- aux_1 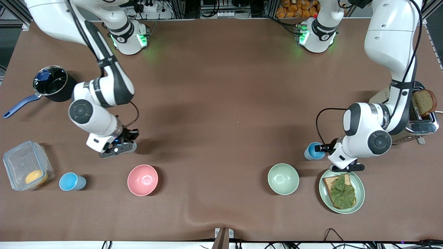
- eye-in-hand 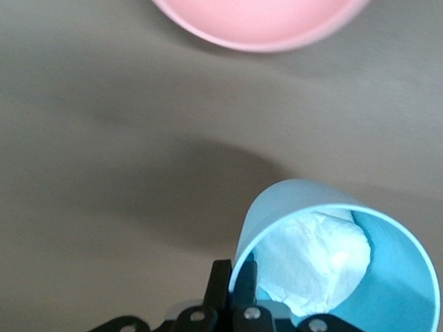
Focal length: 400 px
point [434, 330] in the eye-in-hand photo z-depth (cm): 14.0
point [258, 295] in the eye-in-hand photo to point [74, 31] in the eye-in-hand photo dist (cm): 19.0
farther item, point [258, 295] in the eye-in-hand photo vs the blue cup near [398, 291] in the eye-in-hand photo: point [258, 295] in the eye-in-hand photo
